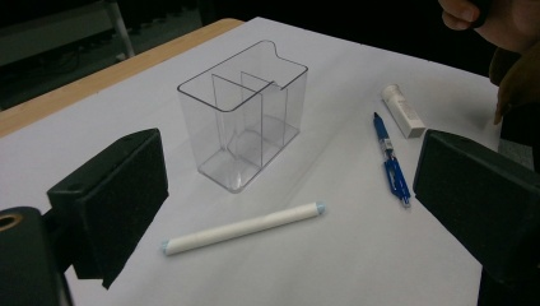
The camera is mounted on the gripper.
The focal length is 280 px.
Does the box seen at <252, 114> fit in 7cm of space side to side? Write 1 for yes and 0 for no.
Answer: 0
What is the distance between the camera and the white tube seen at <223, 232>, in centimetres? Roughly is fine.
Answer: Its depth is about 24cm.
